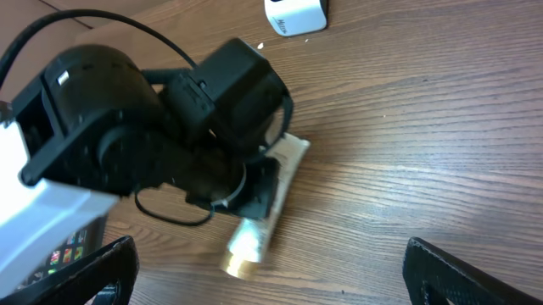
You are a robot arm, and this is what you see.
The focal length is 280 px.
Depth reading at the spot at pixel (93, 64)? Give it in millimetres.
=> ~166 mm
Find the distance between the spot at pixel (135, 28) and the spot at pixel (93, 64). Give it in millimetres.
=> ~675 mm
Depth estimate for the spot at pixel (383, 176), please. Give it in millimetres.
=> ~362 mm
Give me the range from the camera to the spot at pixel (109, 74). Give it in millimetres.
=> ~164 mm
Tell me the distance from the viewpoint to the spot at pixel (86, 21). Give it in millimetres.
=> ~865 mm
Okay, the spot at pixel (535, 136) versus the spot at pixel (135, 28): which one's closer to the camera?
=> The spot at pixel (535, 136)
Give me the depth of the spot at pixel (478, 170). Give it in millimetres.
=> ~313 mm
How long would a straight line from the spot at pixel (109, 74) to the spot at pixel (383, 176) be? Give it in millimetres.
=> ~326 mm
